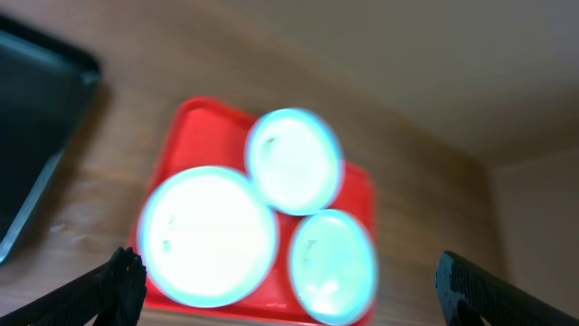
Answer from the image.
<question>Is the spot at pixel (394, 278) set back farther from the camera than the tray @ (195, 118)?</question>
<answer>yes</answer>
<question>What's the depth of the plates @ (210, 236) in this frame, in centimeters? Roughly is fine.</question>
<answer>40 centimeters</answer>
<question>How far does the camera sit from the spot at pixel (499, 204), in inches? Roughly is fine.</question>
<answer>37 inches</answer>
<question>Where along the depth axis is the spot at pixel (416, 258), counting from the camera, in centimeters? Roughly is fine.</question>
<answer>63 centimeters</answer>
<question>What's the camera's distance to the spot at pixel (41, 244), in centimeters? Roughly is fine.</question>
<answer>31 centimeters</answer>
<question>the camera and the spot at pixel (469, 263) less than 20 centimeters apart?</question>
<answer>yes</answer>
